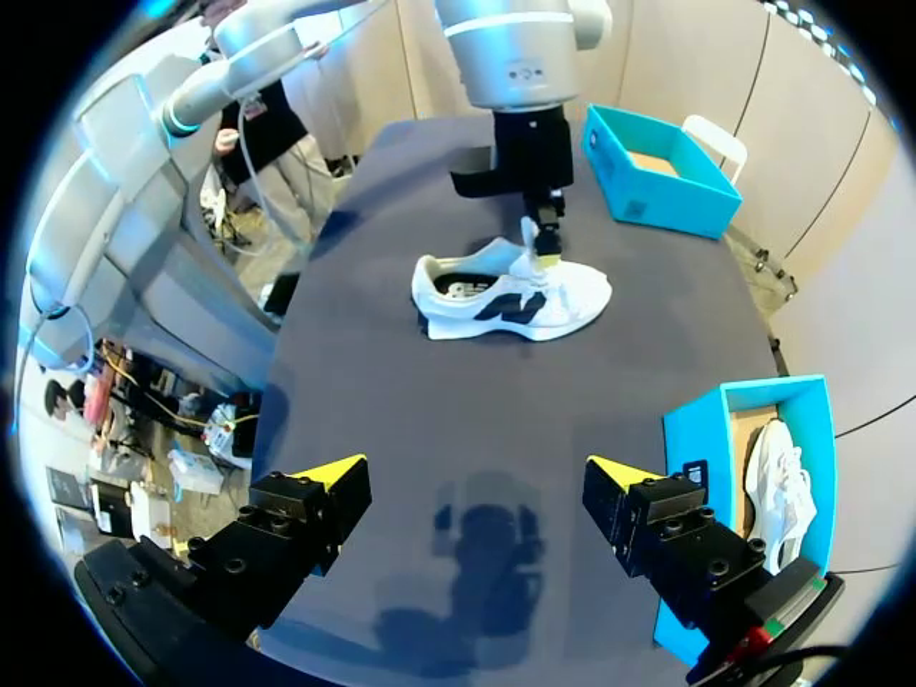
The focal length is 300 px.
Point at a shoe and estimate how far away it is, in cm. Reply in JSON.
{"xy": [494, 289], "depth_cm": 36.6}
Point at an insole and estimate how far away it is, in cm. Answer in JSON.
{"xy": [460, 285], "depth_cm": 42.6}
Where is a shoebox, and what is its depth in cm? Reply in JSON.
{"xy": [660, 179], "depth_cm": 42.6}
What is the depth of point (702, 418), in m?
0.281
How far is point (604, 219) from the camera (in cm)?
54.6
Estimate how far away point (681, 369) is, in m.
0.406
